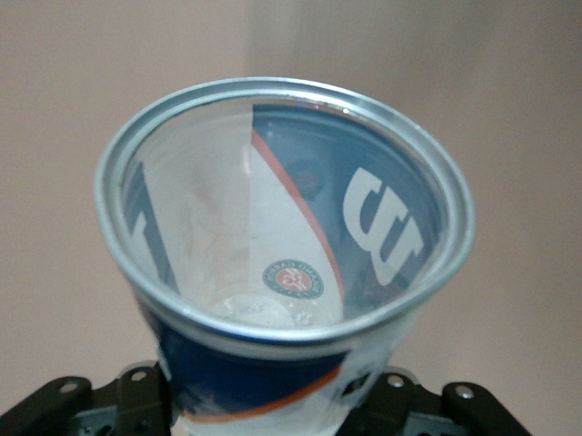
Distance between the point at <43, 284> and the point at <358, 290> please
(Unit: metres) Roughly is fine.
They're about 0.27 metres apart.

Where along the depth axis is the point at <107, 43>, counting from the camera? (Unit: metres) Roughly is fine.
The depth is 0.22 metres.

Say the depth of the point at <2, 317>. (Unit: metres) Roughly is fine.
About 0.30 metres.

